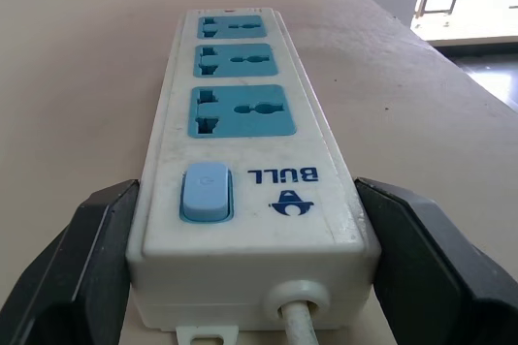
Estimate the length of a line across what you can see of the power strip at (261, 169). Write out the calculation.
Actual span ≈ 5.9 cm
Endpoints: (136, 207), (337, 147)
Apparent span = √((337 − 136)² + (207 − 147)²) = 210 px
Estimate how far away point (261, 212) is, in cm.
9.1
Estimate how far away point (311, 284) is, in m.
0.086
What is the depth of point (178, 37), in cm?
18.6
